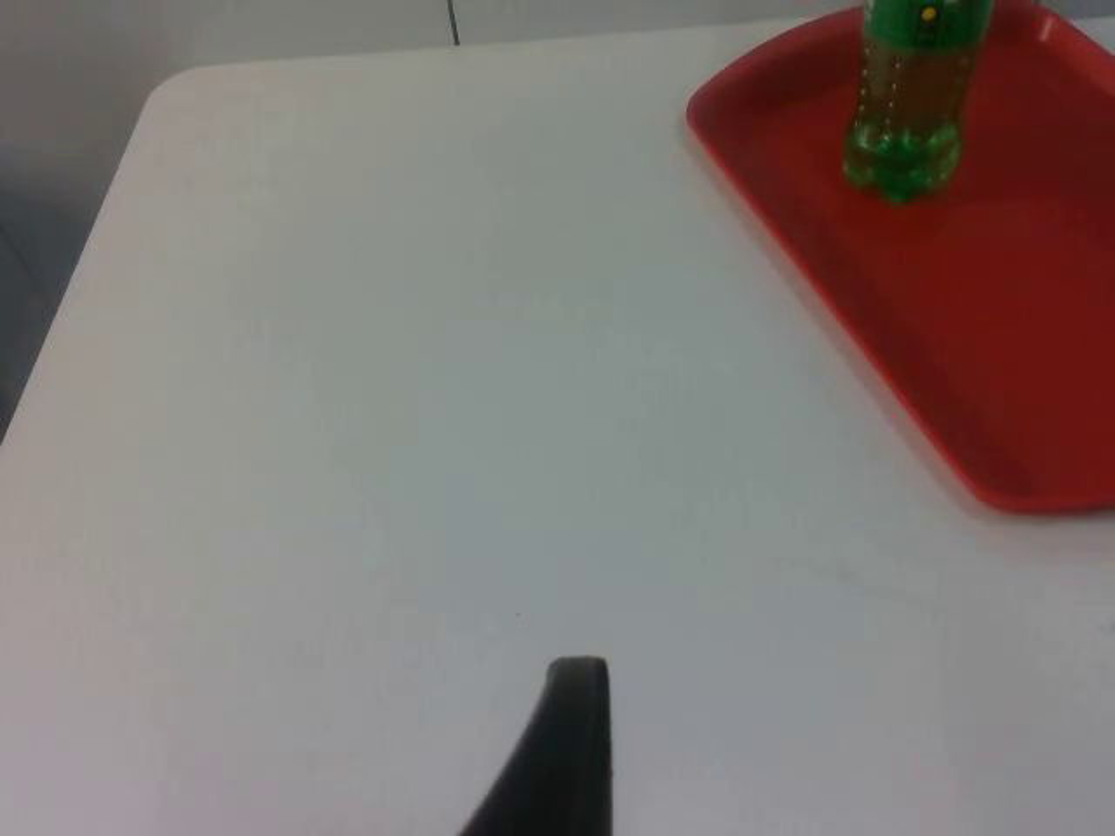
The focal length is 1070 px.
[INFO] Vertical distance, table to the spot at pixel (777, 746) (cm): 0.0
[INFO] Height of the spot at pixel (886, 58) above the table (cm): 8.6
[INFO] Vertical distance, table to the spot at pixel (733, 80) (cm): 2.0
